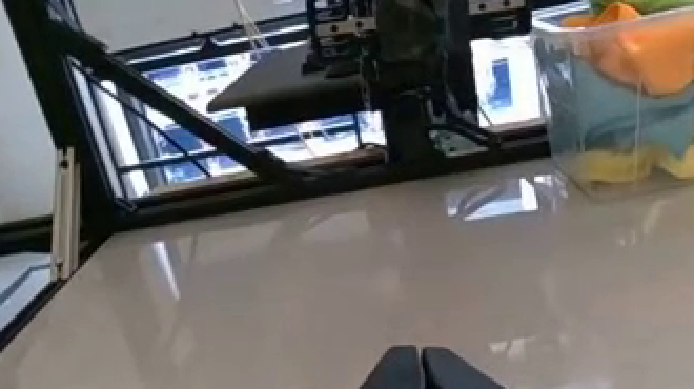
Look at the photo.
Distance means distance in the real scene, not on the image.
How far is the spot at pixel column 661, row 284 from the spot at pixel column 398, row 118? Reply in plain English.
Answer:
It comes to 357 millimetres.
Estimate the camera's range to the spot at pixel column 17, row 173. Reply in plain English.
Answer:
Roughly 3070 millimetres.
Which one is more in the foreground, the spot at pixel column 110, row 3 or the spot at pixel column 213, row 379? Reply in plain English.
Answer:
Should be the spot at pixel column 213, row 379.
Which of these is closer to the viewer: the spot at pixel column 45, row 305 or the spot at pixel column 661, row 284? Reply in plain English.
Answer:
It looks like the spot at pixel column 661, row 284 is nearer.
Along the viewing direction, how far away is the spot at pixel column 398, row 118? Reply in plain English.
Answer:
Somewhere near 730 millimetres.
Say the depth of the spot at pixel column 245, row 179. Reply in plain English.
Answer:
I'd estimate 784 millimetres.
